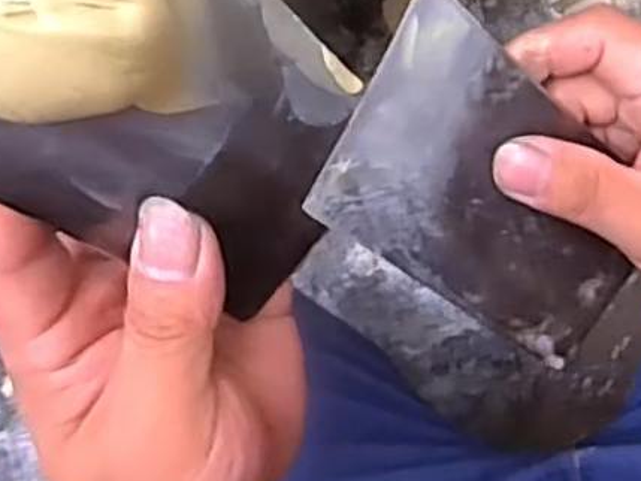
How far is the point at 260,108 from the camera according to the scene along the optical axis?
237mm

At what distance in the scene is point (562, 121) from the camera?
29.0 cm

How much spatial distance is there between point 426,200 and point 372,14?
686mm

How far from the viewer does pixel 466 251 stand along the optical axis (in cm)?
29.7

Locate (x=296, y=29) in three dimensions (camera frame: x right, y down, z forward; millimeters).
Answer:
(-5, -53, 230)

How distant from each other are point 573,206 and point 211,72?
0.122m

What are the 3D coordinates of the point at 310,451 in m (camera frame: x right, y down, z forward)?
(-0.002, 0.118, 0.539)

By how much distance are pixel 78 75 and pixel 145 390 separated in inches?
3.23

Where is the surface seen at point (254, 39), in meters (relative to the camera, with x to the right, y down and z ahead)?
(-0.015, -0.048, 0.223)

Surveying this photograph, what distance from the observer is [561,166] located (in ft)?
0.908

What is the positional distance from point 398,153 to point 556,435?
26.41 inches

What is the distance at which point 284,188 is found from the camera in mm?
259

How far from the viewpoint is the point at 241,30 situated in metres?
0.220

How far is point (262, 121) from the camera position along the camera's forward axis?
23.9cm

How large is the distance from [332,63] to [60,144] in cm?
7.1

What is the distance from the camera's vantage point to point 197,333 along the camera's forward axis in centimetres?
23.5

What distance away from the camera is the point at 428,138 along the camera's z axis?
0.896 feet

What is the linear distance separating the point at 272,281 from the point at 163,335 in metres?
0.049
